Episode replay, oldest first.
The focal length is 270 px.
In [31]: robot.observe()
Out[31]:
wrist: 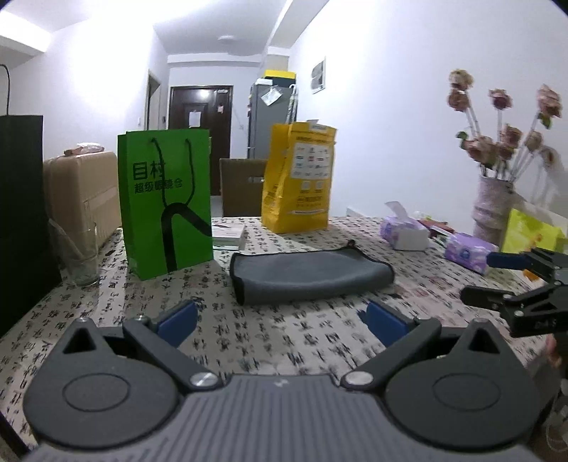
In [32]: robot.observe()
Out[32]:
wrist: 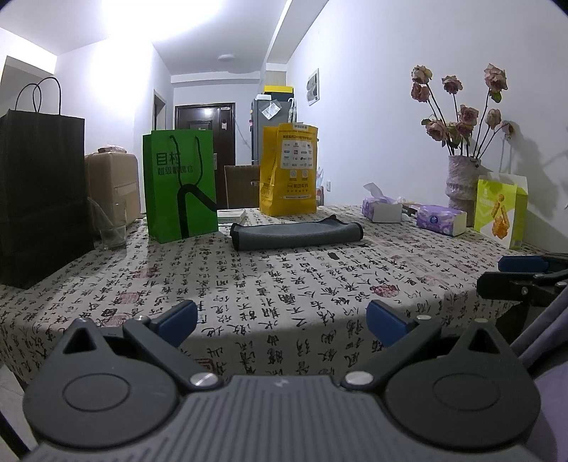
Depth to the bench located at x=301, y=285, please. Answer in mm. 391
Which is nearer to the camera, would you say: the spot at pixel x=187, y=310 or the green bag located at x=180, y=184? spot at pixel x=187, y=310
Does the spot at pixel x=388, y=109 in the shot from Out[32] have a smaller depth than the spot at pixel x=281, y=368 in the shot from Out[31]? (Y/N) N
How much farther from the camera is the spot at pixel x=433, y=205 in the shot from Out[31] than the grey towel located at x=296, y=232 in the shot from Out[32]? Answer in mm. 454
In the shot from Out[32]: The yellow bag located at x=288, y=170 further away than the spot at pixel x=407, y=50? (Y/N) N
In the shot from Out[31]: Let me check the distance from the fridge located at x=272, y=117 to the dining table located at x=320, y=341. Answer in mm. 3183
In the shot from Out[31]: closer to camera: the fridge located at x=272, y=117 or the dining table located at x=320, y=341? dining table
